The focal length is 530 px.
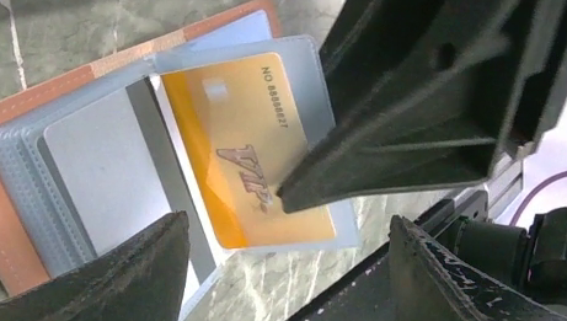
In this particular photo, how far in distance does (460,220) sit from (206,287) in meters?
0.324

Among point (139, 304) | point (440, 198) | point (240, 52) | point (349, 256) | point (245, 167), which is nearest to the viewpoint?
point (139, 304)

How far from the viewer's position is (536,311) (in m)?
0.080

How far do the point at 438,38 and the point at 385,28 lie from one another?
37mm

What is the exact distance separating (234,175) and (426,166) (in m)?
0.075

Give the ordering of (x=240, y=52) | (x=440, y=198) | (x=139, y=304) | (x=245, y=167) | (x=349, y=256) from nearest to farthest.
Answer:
1. (x=139, y=304)
2. (x=240, y=52)
3. (x=245, y=167)
4. (x=349, y=256)
5. (x=440, y=198)

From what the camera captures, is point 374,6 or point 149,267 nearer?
point 149,267

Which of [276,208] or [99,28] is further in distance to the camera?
[276,208]

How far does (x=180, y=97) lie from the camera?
20.1cm

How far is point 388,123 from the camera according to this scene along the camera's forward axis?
6.98 inches

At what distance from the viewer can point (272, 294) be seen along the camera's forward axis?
0.283 m

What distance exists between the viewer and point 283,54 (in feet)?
0.585

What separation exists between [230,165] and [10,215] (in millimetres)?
78

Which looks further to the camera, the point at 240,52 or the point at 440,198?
the point at 440,198

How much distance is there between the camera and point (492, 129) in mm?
181

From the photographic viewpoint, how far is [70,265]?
18.4 cm

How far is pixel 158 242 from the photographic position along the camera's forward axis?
119mm

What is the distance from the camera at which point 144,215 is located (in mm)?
192

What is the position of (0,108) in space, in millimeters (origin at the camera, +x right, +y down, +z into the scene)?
(-86, -16, 166)

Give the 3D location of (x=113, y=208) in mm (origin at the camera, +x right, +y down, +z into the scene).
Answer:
(-57, 16, 183)

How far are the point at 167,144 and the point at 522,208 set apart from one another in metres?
0.597

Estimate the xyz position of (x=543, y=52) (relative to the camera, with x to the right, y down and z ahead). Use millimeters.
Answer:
(79, -33, 158)

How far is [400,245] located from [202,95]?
102mm
